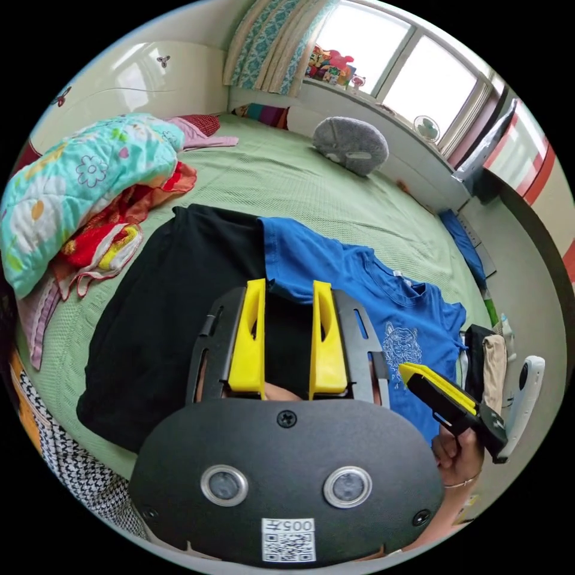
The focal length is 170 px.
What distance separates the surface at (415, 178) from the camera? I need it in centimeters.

115 cm

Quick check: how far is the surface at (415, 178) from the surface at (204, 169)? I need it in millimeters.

1826 mm

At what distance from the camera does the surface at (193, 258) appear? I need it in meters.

0.23 m

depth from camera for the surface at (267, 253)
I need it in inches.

11 in

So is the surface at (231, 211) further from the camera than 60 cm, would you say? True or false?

false

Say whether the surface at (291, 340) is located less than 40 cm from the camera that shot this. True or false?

true

